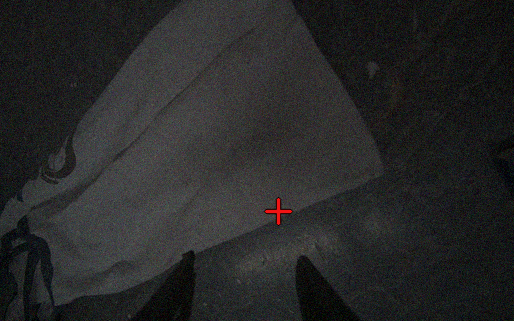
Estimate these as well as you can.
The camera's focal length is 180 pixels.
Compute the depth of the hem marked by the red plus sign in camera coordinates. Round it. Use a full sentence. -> In camera coordinates, the hem marked by the red plus sign has a depth of 7 inches.
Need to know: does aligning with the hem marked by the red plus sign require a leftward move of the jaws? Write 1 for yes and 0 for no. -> 0
